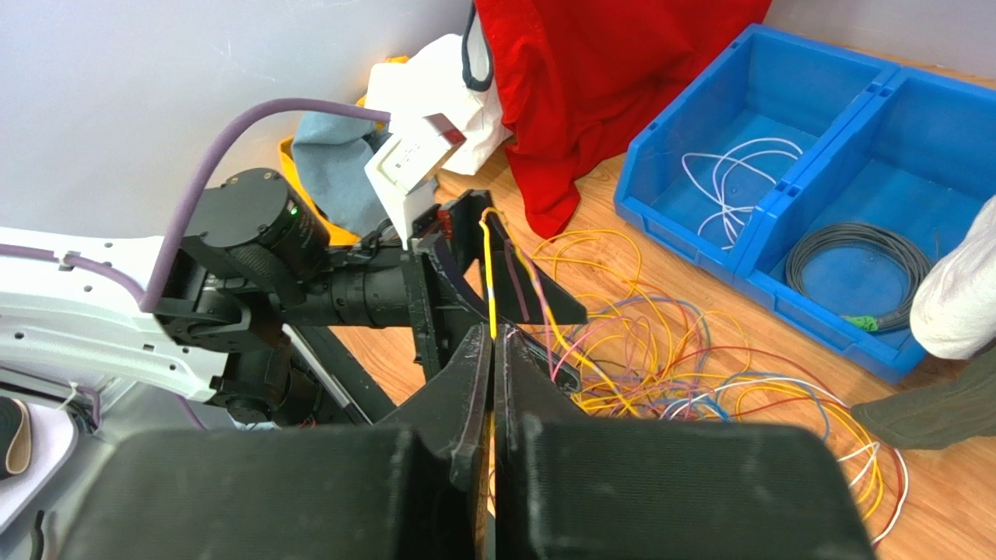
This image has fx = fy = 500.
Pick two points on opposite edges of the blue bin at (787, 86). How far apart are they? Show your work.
Actual size ≈ 25.3 cm
Opposite edges: (658, 242), (814, 41)
Apparent size = sqrt((814 - 658)^2 + (242 - 41)^2) = 254 px
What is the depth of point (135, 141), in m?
0.618
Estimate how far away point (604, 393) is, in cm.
51.1
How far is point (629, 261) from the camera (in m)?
0.577
